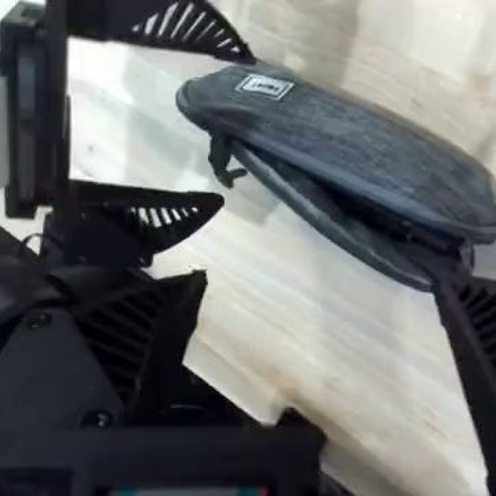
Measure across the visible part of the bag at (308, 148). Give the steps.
True span ≈ 22.6 cm
Edges: (187, 81), (479, 243)
Span in pixels = √((479 - 187)² + (243 - 81)²) = 334 px
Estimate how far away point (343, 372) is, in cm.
43.8
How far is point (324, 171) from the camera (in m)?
0.293
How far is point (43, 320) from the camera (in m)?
0.142
